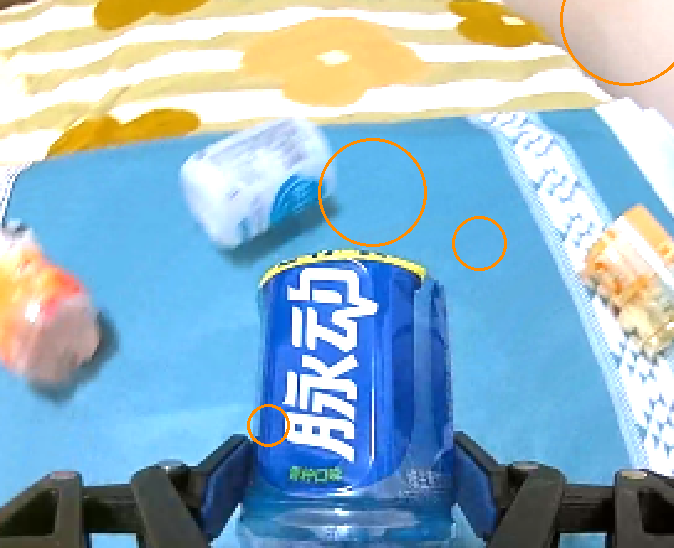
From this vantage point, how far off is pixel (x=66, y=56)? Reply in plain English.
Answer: Estimated at 76.5 cm.
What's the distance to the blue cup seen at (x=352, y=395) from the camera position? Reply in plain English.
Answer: The depth is 12.1 cm.
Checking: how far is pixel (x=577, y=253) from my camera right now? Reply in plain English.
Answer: Looks like 31.6 cm.
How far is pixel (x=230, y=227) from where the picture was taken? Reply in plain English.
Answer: 26.4 cm.
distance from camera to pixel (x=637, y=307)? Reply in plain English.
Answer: 26.1 cm or so.
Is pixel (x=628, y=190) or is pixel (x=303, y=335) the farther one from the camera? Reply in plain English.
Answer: Pixel (x=628, y=190) is the farther one.
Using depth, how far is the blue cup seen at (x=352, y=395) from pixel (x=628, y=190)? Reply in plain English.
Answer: It comes to 35.8 cm.
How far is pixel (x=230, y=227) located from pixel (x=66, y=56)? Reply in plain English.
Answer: About 78.3 cm apart.
